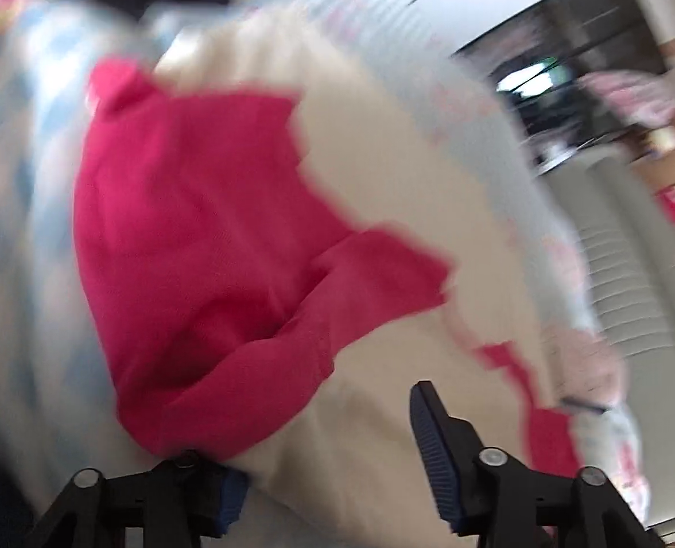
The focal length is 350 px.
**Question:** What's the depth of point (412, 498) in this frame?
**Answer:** 15.3 cm

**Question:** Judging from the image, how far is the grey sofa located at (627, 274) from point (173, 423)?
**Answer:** 126.0 cm

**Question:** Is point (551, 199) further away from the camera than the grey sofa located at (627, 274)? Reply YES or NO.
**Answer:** YES

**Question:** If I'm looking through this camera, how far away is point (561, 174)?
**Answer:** 133.6 cm

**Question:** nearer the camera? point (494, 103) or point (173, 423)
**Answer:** point (173, 423)

